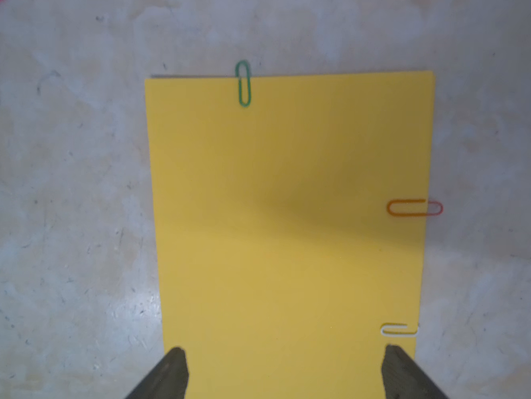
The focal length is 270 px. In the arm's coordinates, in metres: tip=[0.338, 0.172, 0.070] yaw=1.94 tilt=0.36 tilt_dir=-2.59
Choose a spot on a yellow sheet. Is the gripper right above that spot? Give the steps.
Yellow sheet: pixel (290, 263)
Going straight down, the gripper lands at: (295, 285)
Error right in the picture ≈ -0.003 m
Error up in the picture ≈ 0.012 m
Picture right, in the arm's axes = (cos(yaw), sin(yaw)) = (cos(1.94), sin(1.94)) = (-0.361, 0.933)
Picture up, in the arm's axes = (-sin(yaw), cos(yaw)) = (-0.933, -0.361)
Move = error right × picture right + error up × picture up = -0.003 × (-0.361, 0.933) + 0.012 × (-0.933, -0.361) = (-0.010, -0.007) m
Target = tip + move = (0.338, 0.172) + (-0.010, -0.007) = (0.328, 0.165) m
Length of the move = √((-0.010)² + (-0.007)²) = 0.012 m
Lined up (within 0.02 m)? 0.012 < 0.02, so yes
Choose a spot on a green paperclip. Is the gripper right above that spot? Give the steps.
Green paperclip: pixel (242, 62)
Going straight down, the gripper lands at: (295, 285)
Error right in the picture ≈ -0.028 m
Error up in the picture ≈ 0.111 m
Picture right, in the arm's axes = (cos(yaw), sin(yaw)) = (cos(1.94), sin(1.94)) = (-0.361, 0.933)
Picture up, in the arm's axes = (-sin(yaw), cos(yaw)) = (-0.933, -0.361)
Move = error right × picture right + error up × picture up = -0.028 × (-0.361, 0.933) + 0.111 × (-0.933, -0.361) = (-0.093, -0.066) m
Target = tip + move = (0.338, 0.172) + (-0.093, -0.066) = (0.245, 0.106) m
Length of the move = √((-0.093)² + (-0.066)²) = 0.114 m
Lined up (within 0.02 m)? 0.114 ≥ 0.02, so no
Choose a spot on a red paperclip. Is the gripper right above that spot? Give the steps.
Red paperclip: pixel (396, 201)
Going straight down, the gripper lands at: (295, 285)
Error right in the picture ≈ 0.053 m
Error up in the picture ≈ 0.045 m
Picture right, in the arm's axes = (cos(yaw), sin(yaw)) = (cos(1.94), sin(1.94)) = (-0.361, 0.933)
Picture up, in the arm's axes = (-sin(yaw), cos(yaw)) = (-0.933, -0.361)
Move = error right × picture right + error up × picture up = 0.053 × (-0.361, 0.933) + 0.045 × (-0.933, -0.361) = (-0.061, 0.033) m
Target = tip + move = (0.338, 0.172) + (-0.061, 0.033) = (0.277, 0.205) m
Length of the move = √((-0.061)² + 0.033²) = 0.069 m
Lined up (within 0.02 m)? 0.069 ≥ 0.02, so no
